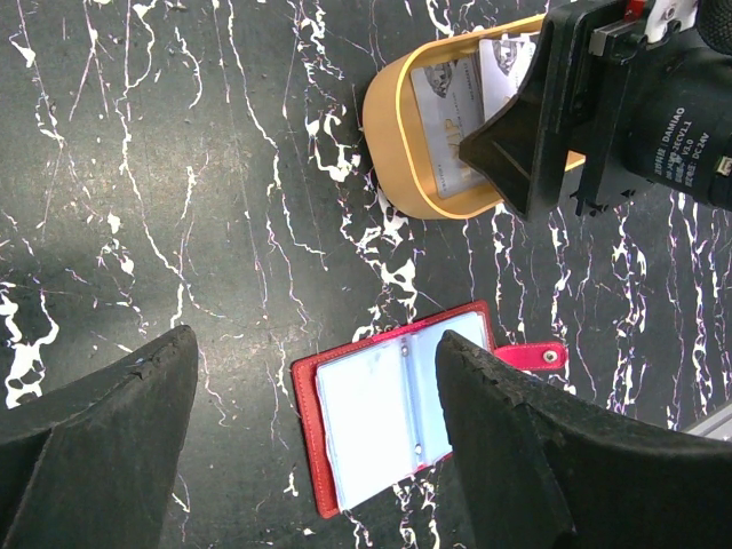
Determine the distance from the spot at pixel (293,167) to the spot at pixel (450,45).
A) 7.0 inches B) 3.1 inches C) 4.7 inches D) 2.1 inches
C) 4.7 inches
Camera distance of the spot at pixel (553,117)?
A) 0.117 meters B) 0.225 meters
B) 0.225 meters
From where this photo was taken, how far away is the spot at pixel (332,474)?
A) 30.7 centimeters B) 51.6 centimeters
A) 30.7 centimeters
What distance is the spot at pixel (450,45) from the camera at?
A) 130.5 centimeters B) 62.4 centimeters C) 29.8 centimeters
C) 29.8 centimeters
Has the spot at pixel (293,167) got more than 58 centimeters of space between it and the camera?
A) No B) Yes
A) No
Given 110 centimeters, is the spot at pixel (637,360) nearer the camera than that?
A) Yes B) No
A) Yes
